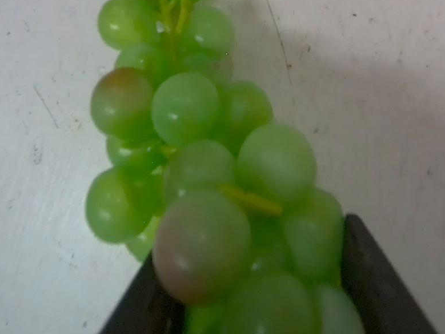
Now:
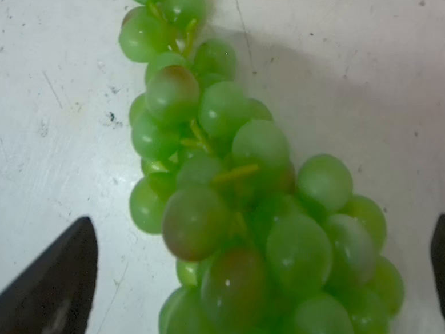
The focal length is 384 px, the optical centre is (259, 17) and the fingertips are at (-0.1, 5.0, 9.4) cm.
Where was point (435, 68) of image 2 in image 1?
out of view
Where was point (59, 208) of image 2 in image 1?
[59, 250]
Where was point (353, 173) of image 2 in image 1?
[422, 177]
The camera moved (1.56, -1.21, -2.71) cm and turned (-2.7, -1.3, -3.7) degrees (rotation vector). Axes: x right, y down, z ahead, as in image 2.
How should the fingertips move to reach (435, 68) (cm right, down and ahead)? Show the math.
Same point in image 1: out of view, so can't triangulate
Estimated depth ≈ 15.4 cm
Right of the camera ≈ 7.1 cm
Down from the camera ≈ 1.9 cm
Offset = (right, down, depth) - fingertips = (7.1, 1.9, 15.4) - (-0.1, 5.0, 9.4) = (7.2, -3.1, 6.0) cm
If I closed now, would that point be between the fingertips? no
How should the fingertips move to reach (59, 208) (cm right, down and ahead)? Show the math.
Same point in image 1: (59, 250)
Lens distortion: small
Corrected for the turn = (59, 250) rotated by (2.7, 1.3, 3.7) degrees = (61, 211)
Disparity in y = 211 - 208 = 3 px, too small to triangulate
Estimated depth ≈ 18.2 cm
Right of the camera ≈ -9.5 cm
Down from the camera ≈ 8.5 cm
Offset = (right, down, depth) - fingertips = (-9.5, 8.5, 18.2) - (-0.1, 5.0, 9.4) = (-9.4, 3.5, 8.8) cm
If I closed now, would that point be between the fingertips? no
